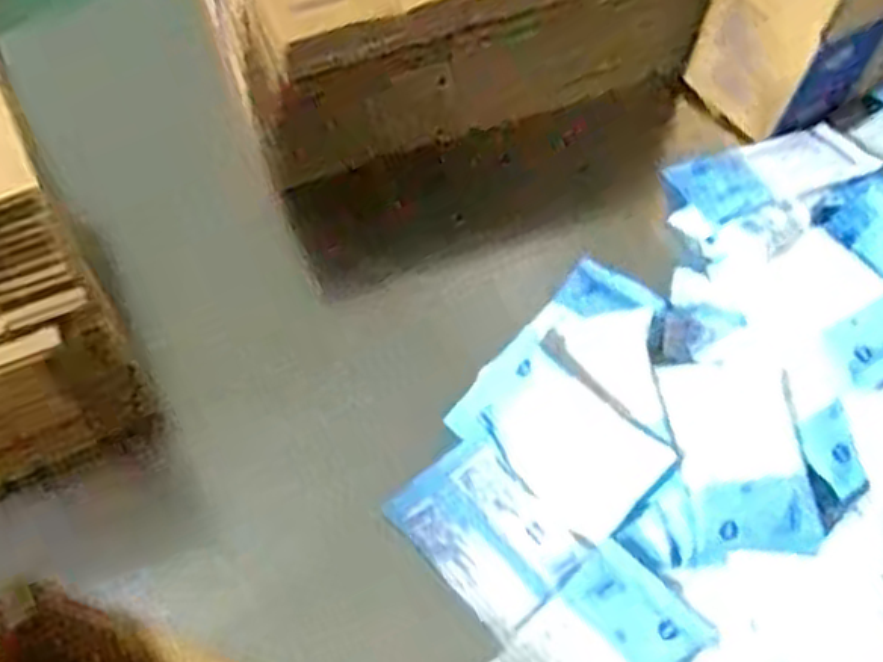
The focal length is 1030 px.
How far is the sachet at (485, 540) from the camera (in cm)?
65.8
